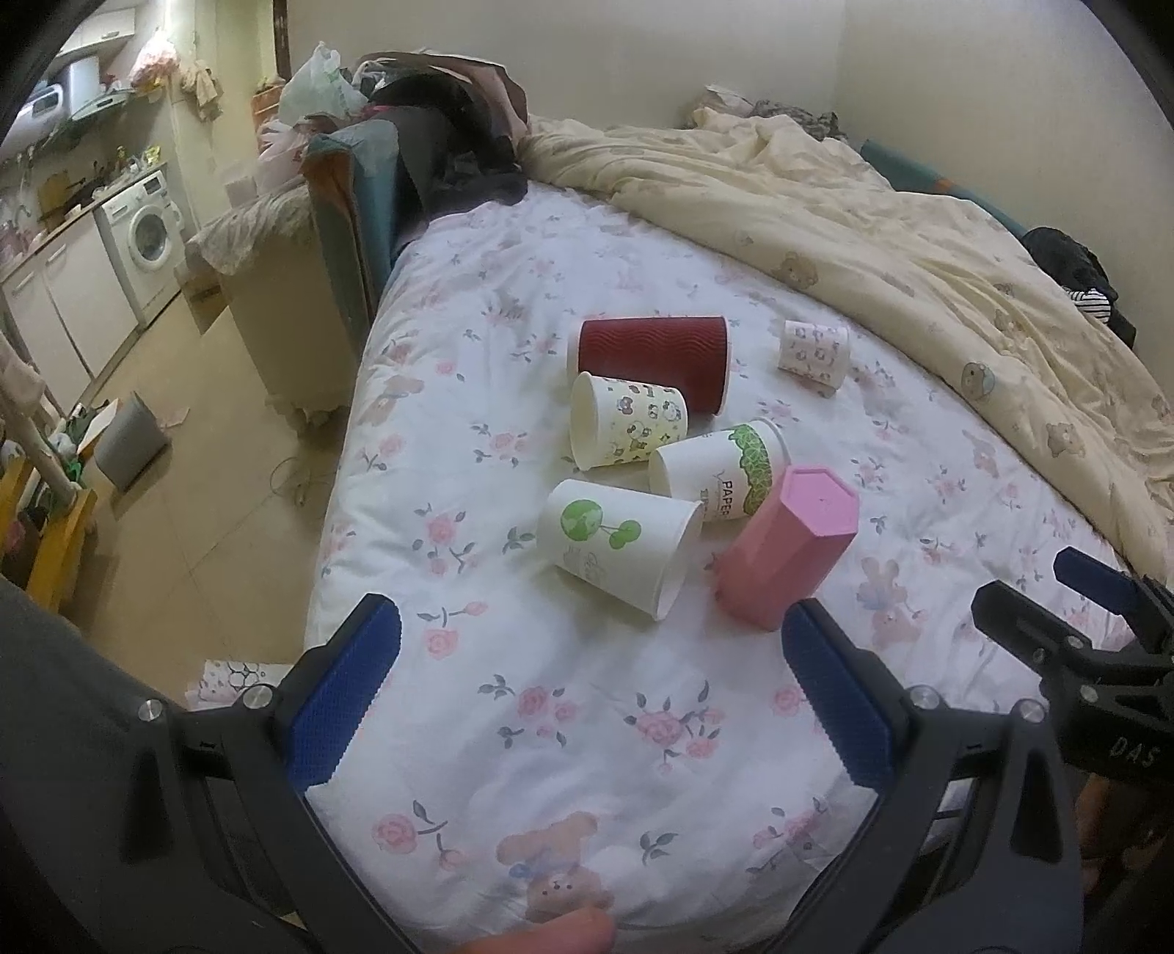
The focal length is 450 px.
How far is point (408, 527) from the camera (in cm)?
28.0
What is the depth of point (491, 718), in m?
0.204
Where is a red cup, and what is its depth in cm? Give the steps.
Position in the image: (687, 356)
Endpoints: (568, 367), (730, 365)
Size in the image = sqrt((730 - 568)^2 + (367 - 365)^2) = 162 px
True size: about 12.9 cm
Depth = focal length * true size / size in the image = 450 * 12.9 / 162 = 35.8 cm
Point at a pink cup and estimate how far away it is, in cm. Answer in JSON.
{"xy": [808, 518], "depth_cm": 20.9}
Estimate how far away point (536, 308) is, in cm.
47.7
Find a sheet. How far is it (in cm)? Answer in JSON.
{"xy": [552, 750], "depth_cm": 20.5}
